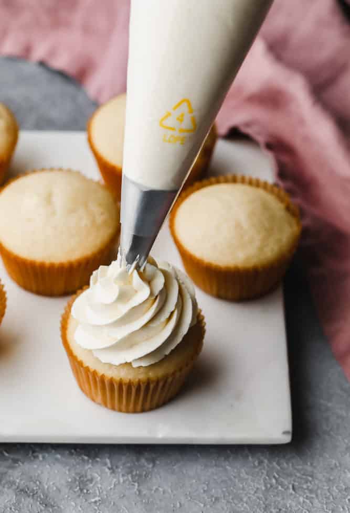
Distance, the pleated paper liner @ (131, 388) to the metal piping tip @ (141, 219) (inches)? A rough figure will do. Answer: 4 inches
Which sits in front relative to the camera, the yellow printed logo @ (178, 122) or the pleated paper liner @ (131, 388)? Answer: the yellow printed logo
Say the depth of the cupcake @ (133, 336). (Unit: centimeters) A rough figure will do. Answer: 56 centimeters
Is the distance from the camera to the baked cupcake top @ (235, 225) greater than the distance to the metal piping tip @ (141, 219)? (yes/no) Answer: yes
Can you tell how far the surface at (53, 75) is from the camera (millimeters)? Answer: 821 millimeters
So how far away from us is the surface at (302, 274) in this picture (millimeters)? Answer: 678 millimeters
